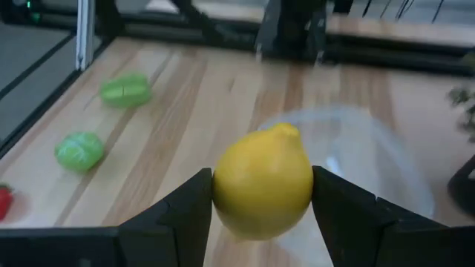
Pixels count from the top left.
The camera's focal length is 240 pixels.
Q1. If they were matching objects, which would take up fewer pixels in this wrist-camera shot, the strawberry at (5, 190) or the little round yellow toy lemon at (263, 181)?
[1] the strawberry
[2] the little round yellow toy lemon
A1. 1

Q2. If the strawberry at (5, 190) were pushed directly away from the little round yellow toy lemon at (263, 181), would it move to the right or left in the image?
[1] left
[2] right
A2. 1

Q3. If the strawberry at (5, 190) were in the middle of the frame, which direction, right or left, would the camera turn to put the little round yellow toy lemon at (263, 181) there instead?
[1] right
[2] left
A3. 1

